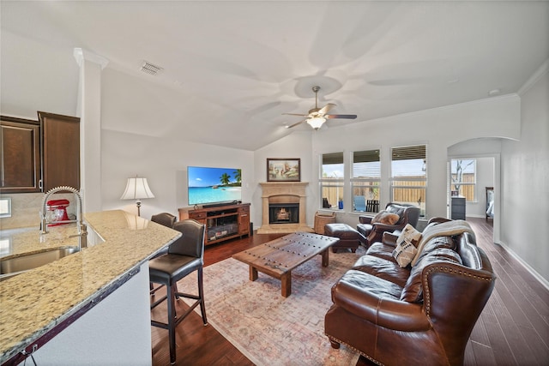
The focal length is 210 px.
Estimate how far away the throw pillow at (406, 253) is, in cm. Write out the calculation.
Edges: (404, 242), (404, 268)
Real span ≈ 29.4 cm
Apparent span = 268 - 242 = 26 px
Depth = focal length * real span / apparent span = 210 * 29.4 / 26 = 237.5 cm
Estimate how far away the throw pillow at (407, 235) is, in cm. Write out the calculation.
Edges: (407, 224), (398, 245)
Real span ≈ 28.1 cm
Apparent span = sqrt((407 - 398)^2 + (245 - 224)^2) = 23 px
Depth = focal length * real span / apparent span = 210 * 28.1 / 23 = 256.6 cm
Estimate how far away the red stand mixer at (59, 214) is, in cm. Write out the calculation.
Edges: (58, 199), (58, 225)
Real span ≈ 28.6 cm
Apparent span = 225 - 199 = 26 px
Depth = focal length * real span / apparent span = 210 * 28.6 / 26 = 231.0 cm
